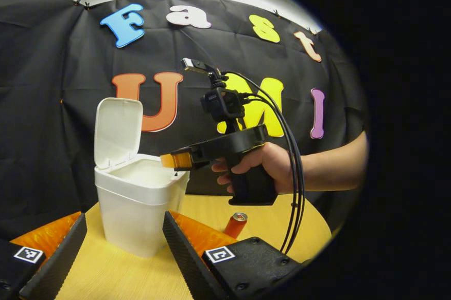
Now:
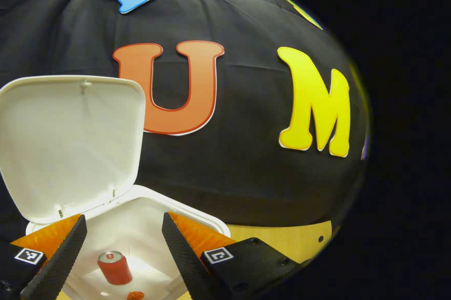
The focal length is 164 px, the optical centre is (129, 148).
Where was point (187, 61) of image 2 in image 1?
[160, 86]
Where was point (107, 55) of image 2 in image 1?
[107, 79]
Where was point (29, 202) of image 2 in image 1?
[99, 154]
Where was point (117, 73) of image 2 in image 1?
[115, 93]
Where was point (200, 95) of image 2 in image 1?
[167, 108]
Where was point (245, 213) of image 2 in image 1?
[207, 183]
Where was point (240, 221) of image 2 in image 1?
[206, 190]
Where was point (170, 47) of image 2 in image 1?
[150, 76]
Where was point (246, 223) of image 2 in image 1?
[211, 192]
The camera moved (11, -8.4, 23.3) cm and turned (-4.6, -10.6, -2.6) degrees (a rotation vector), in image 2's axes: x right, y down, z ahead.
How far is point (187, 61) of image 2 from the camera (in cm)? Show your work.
Match in image 1: (160, 86)
Lens distortion: too large to triangulate
Estimated depth ≈ 34.8 cm
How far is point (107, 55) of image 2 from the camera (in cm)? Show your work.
Match in image 1: (107, 79)
Lens distortion: too large to triangulate
Estimated depth ≈ 43.8 cm
